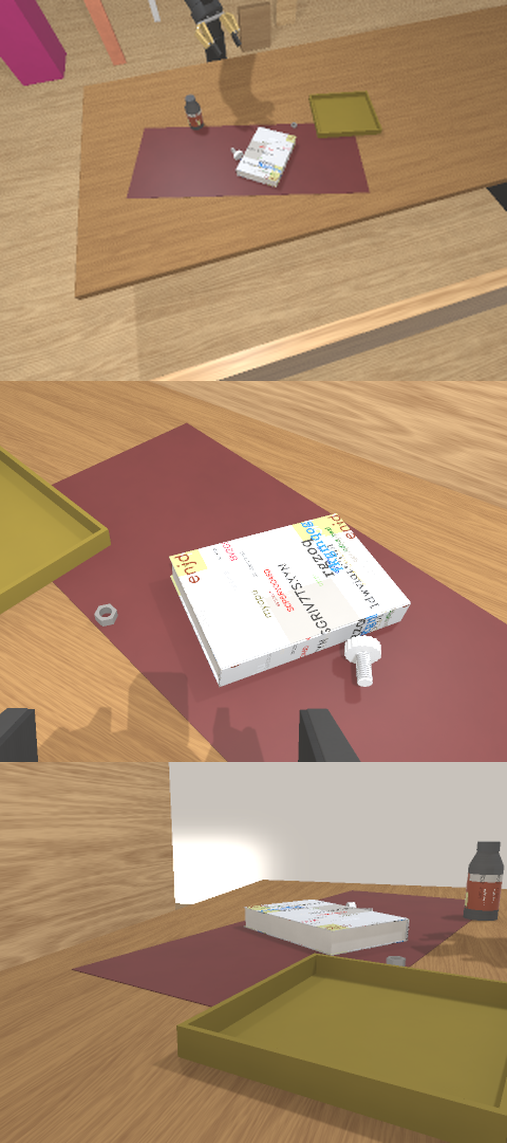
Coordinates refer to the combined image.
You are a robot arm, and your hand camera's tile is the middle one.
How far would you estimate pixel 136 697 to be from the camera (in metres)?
0.349

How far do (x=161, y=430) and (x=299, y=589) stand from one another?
1.029ft

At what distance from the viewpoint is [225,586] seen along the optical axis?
0.393 metres

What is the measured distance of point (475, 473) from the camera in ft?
2.615

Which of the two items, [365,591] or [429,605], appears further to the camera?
[429,605]

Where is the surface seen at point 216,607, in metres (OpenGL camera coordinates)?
(-0.030, -0.029, -0.379)

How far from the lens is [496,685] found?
389 mm

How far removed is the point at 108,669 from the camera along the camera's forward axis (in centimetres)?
36.2

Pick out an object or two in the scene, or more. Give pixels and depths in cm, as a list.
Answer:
- nut (106,619): 38.1 cm
- book (283,595): 39.4 cm
- bolt (363,656): 37.1 cm

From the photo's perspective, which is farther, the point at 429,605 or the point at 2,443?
the point at 2,443

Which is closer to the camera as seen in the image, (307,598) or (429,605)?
(307,598)

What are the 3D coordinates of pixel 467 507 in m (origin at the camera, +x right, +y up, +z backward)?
(0.246, 0.074, -0.544)

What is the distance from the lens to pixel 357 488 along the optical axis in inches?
21.57

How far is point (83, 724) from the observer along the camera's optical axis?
33.2 centimetres

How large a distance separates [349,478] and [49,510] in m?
0.340

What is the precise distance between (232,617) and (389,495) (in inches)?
10.85

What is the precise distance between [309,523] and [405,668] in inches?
6.30

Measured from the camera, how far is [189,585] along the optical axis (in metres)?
0.390
